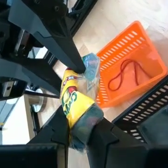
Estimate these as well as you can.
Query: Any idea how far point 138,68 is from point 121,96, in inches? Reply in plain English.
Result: About 3.3 inches, straight-line.
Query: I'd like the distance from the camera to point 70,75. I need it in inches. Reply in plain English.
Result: About 4.3 inches from the camera.
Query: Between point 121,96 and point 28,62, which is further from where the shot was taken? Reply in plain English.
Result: Point 121,96 is farther.
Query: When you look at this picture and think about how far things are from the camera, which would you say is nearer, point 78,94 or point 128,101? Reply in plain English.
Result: Point 78,94.
